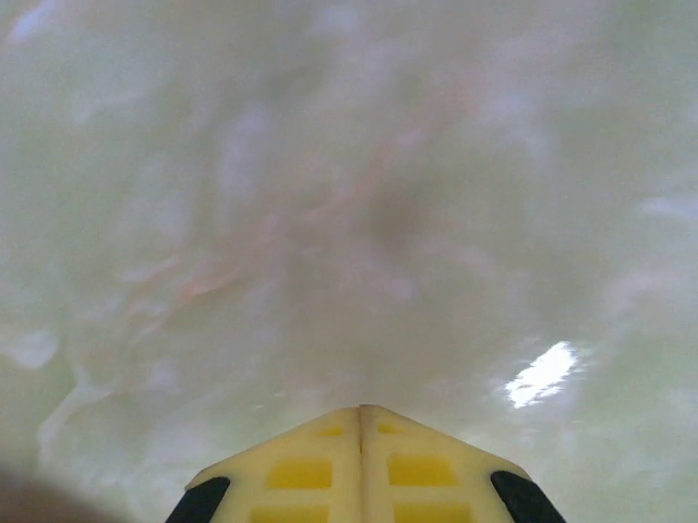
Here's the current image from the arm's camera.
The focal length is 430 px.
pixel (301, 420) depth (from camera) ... 10 cm.
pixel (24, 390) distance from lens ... 11 cm.
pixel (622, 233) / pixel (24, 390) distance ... 15 cm.
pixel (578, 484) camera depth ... 10 cm.
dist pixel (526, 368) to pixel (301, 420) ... 5 cm.
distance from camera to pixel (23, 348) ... 10 cm.
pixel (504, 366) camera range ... 10 cm.
